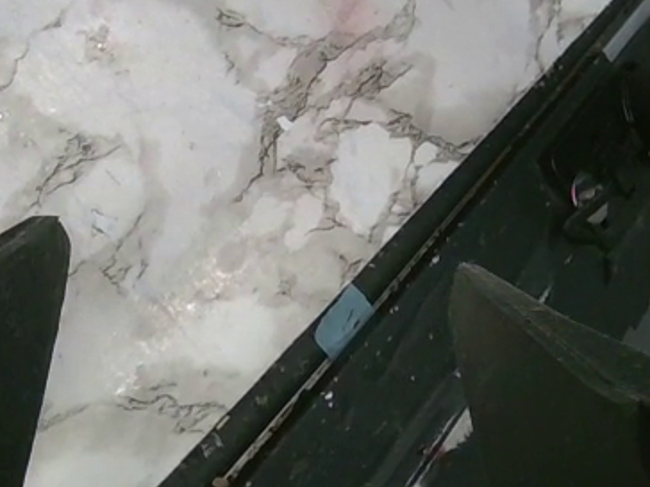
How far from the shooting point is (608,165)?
1.359 feet

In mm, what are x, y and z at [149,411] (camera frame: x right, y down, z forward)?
(-64, 61, 255)

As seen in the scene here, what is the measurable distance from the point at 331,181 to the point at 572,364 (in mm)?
221

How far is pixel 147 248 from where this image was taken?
0.262 meters

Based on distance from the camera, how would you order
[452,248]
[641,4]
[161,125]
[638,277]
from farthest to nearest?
[641,4] > [638,277] > [452,248] > [161,125]

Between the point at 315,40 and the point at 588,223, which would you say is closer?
the point at 315,40

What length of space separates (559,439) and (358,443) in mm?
208

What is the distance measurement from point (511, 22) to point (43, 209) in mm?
285

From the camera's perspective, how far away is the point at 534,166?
1.283ft

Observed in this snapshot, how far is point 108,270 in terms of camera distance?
0.252 metres

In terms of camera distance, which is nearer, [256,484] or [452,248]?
[256,484]

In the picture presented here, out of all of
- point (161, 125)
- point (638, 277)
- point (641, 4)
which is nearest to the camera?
point (161, 125)

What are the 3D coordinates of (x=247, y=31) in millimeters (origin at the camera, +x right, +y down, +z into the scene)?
(-34, -93, 300)

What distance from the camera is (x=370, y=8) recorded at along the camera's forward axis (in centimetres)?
34.1

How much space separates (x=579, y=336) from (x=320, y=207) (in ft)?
0.672

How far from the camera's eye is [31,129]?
0.243 m

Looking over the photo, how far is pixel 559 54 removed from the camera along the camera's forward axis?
1.382ft

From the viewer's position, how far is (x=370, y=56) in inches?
13.27

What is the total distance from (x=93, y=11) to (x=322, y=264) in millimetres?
140

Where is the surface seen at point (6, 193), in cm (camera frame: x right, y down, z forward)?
(-11.1, -1.7, 23.5)

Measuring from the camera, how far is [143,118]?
267mm

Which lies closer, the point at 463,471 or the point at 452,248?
the point at 463,471

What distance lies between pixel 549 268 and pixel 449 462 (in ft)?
0.398
